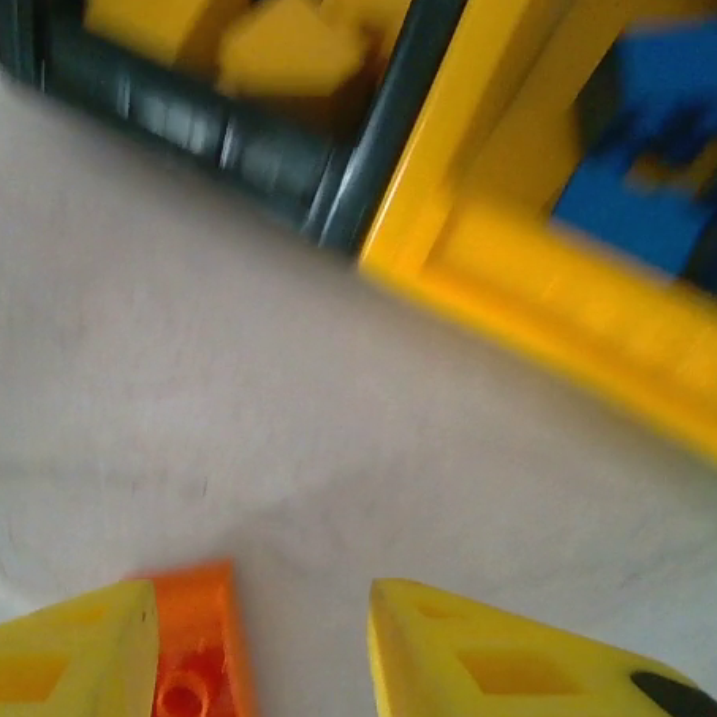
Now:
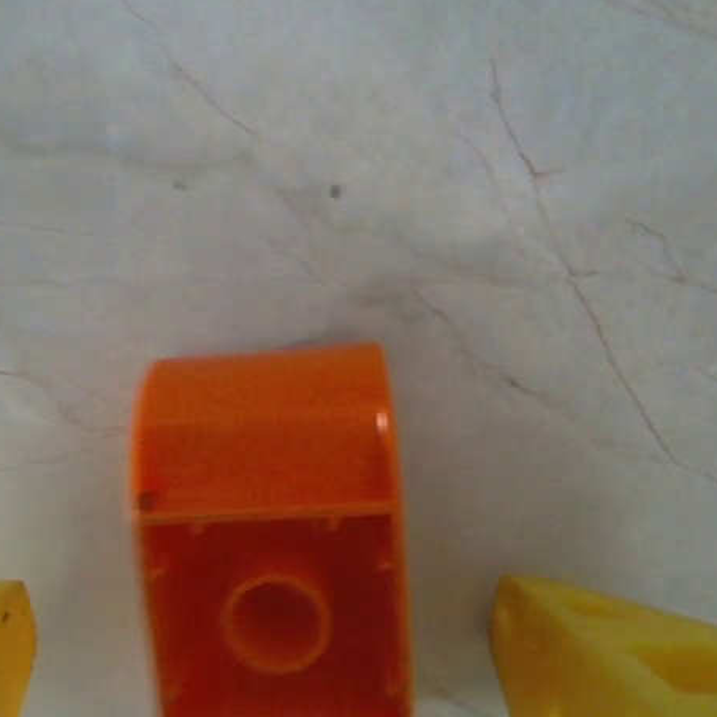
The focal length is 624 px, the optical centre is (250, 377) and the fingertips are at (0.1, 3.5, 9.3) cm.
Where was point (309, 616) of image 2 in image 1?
[194, 699]
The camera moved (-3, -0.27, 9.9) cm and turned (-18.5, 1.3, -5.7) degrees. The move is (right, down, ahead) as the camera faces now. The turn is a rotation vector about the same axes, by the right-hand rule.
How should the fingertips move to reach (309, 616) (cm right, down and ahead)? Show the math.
Match in image 1: (194, 699)
Lens distortion: small
Corrected for the turn = (194, 699) rotated by (18.5, -1.3, 5.7) degrees = (167, 467)
Disparity in y = 467 - 616 = -149 px
Pixels from centre = 467 - 377 = 90 px
Depth = (focal length × move down - pixels from centre × move ahead) / disparity = (624 × (-0.27) - 90 × 9.9) / (-149) = (-168.48 - 891) / (-149) = -1059.48 / (-149) = 7.1 cm
Right of the camera = (x - centre x) × depth / focal length = (309 - 250) × 7.1 / 624 = 0.7 cm
Down from the camera = (y - centre y) × depth / focal length = (616 - 377) × 7.1 / 624 = 2.7 cm
Offset = (right, down, depth) - fingertips = (0.7, 2.7, 7.1) - (0.1, 3.5, 9.3) = (0.6, -0.8, -2.2) cm
Between the fingers? maybe
